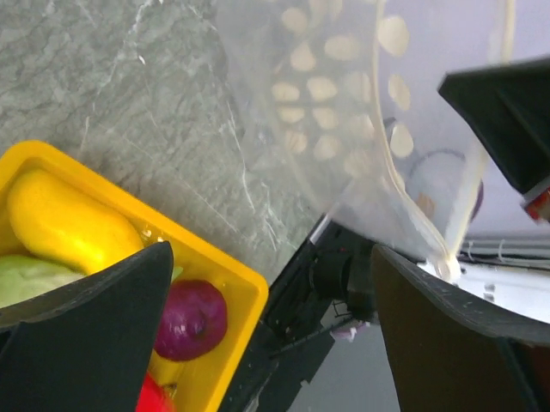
Can you confirm the cabbage located at <12, 279> lies to the right of the end effector? (yes/no)
=> no
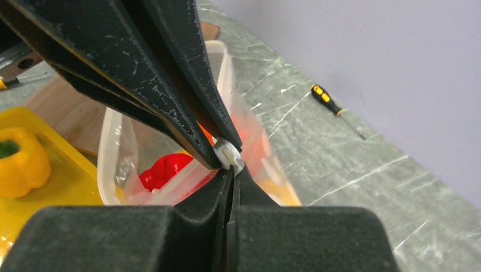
Can you confirm the screwdriver located at <321, 96> lies to the right of the end effector? (yes/no)
=> yes
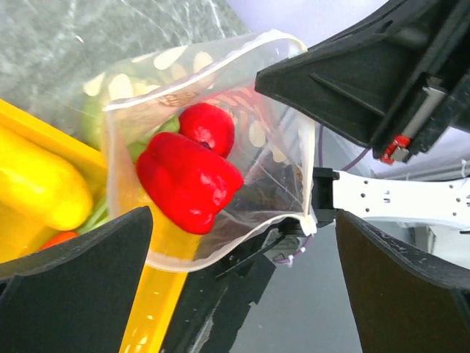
Can you confirm the yellow pepper located at <17, 173> lies to the right of the end effector? (yes/no)
=> no
